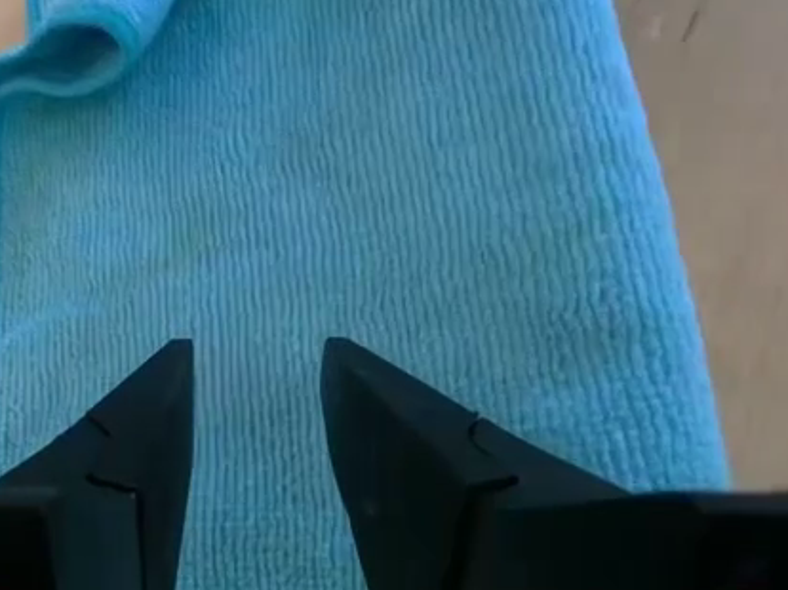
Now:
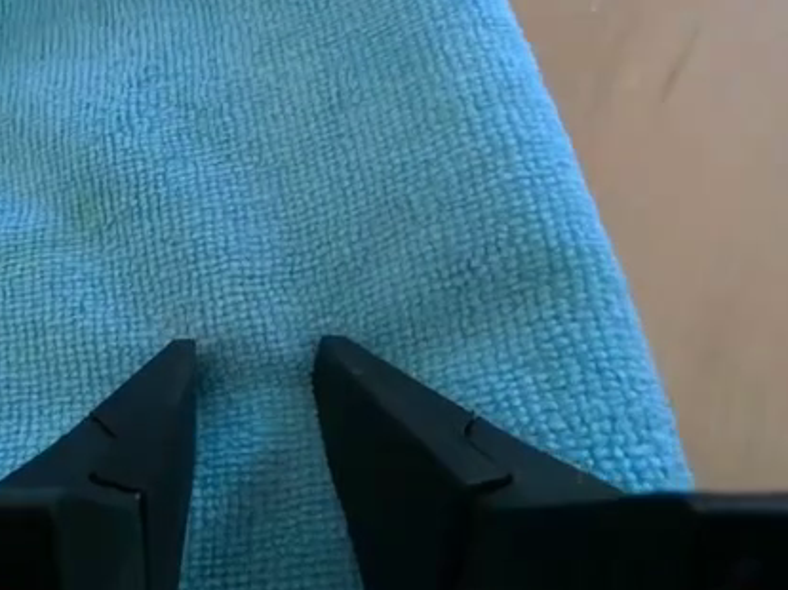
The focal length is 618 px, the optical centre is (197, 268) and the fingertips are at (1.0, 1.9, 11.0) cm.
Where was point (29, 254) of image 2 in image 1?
[145, 273]
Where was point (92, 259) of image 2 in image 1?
[200, 282]
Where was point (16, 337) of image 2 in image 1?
[136, 350]
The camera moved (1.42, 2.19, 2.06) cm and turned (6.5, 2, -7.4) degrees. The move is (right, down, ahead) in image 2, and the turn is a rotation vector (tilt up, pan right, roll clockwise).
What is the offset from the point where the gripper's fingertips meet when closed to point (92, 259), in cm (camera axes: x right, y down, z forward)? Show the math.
Match in image 1: (200, 282)
Lens distortion: small
With the camera's turn undone = (200, 282) rotated by (-6.5, -2, 7.4) degrees = (172, 351)
Shift in y = 351 − 259 = 92 px
Pixels from centre = 351 − 268 = 83 px
Depth = (focal length × move down − pixels from centre × move ahead) / shift = (618 × 2.19 − 83 × 2.06) / 92 = (1353.42 − 170.98) / 92 = 1182.44 / 92 = 12.9 cm
Right of the camera = (x − centre x) × depth / focal length = (92 − 197) × 12.9 / 618 = -2.2 cm
Down from the camera = (y − centre y) × depth / focal length = (259 − 268) × 12.9 / 618 = -0.2 cm
Offset = (right, down, depth) − fingertips = (-2.2, -0.2, 12.9) − (1.0, 1.9, 11.0) = (-3.2, -2.1, 1.9) cm
Would the fingertips close on that exact spot? no
